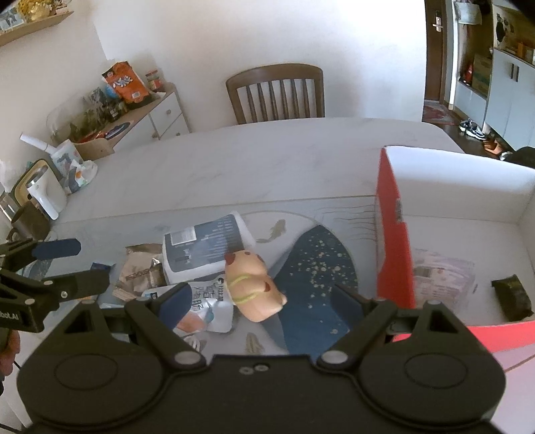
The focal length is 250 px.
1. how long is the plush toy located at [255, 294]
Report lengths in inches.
2.9
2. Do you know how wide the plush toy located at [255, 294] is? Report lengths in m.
0.042
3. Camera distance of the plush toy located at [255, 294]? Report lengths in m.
0.232
